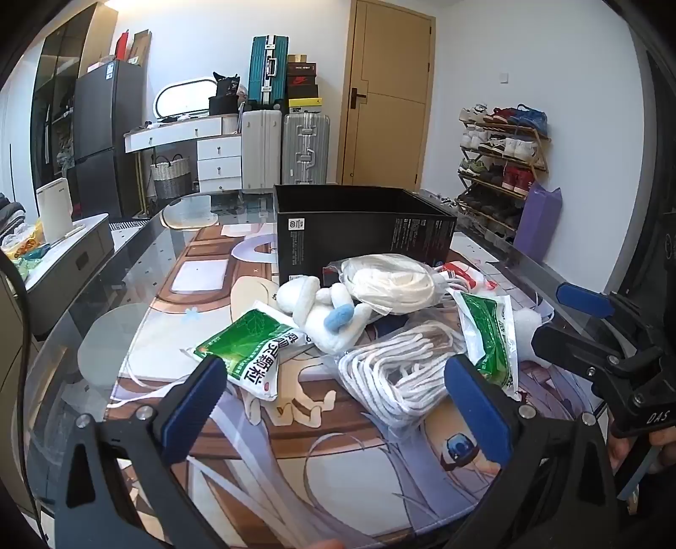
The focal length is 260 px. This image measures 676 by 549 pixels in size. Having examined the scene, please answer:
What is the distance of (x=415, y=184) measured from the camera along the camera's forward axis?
102.78 inches

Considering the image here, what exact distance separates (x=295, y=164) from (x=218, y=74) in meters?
0.98

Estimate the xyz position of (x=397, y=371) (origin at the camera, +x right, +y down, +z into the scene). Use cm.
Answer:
(3.5, 5.3, 14.3)

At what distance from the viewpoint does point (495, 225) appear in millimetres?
1556

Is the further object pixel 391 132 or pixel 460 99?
pixel 391 132

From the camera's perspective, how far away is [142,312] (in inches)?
7.30

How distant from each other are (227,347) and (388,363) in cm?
9.9

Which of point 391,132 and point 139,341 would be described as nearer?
point 139,341

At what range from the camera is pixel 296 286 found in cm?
20.0

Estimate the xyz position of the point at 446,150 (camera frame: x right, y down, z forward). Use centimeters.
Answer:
(104.2, -123.4, 209.0)

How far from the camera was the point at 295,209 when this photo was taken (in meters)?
0.31

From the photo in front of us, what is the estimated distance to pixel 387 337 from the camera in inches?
6.26

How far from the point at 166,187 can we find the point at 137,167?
421mm

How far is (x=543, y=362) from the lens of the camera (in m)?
0.16

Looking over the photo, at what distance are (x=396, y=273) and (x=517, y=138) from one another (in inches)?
65.81

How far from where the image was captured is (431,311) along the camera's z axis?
0.21 meters

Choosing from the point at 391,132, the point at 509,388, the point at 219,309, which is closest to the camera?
the point at 509,388

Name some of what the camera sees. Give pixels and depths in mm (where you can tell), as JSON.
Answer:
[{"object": "printed mat", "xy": [338, 477], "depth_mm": 101}, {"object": "black box", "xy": [363, 230], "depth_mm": 221}, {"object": "wooden door", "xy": [384, 93], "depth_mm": 1987}, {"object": "white plush toy", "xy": [327, 312]}, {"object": "shoe rack", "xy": [502, 156], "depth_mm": 1232}]
